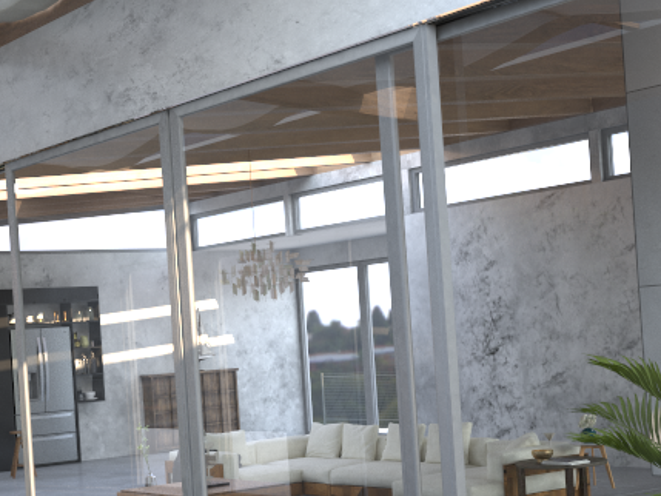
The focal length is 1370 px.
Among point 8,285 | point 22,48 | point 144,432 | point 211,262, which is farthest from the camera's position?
point 8,285

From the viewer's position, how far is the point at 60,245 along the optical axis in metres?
7.63

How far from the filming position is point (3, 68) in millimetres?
8113

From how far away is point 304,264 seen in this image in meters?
5.92

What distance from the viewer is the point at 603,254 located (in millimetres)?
4794

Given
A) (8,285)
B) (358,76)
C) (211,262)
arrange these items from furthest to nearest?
(8,285) → (211,262) → (358,76)

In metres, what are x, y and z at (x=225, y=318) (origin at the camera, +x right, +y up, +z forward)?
(-0.49, -0.33, 6.39)

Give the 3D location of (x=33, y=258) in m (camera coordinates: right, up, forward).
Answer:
(-1.74, -0.06, 7.90)

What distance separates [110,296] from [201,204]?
996mm

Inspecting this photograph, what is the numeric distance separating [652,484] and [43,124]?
4.37 metres

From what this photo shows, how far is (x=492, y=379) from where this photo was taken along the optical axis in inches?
204

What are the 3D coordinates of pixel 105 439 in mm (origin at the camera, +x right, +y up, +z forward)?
(-1215, -1037, 7280)

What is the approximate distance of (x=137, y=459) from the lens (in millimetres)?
7023

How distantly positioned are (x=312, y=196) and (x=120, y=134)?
162cm

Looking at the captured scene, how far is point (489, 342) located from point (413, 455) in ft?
1.86

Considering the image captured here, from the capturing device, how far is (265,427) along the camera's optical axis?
20.2 feet

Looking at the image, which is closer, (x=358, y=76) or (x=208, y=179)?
(x=358, y=76)

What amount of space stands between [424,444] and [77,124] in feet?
10.1

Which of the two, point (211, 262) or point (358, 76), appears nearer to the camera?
point (358, 76)

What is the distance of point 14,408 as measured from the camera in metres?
18.4

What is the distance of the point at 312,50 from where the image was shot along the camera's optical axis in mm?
5843

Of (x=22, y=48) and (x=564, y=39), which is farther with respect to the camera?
(x=22, y=48)

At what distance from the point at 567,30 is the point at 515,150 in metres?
0.47
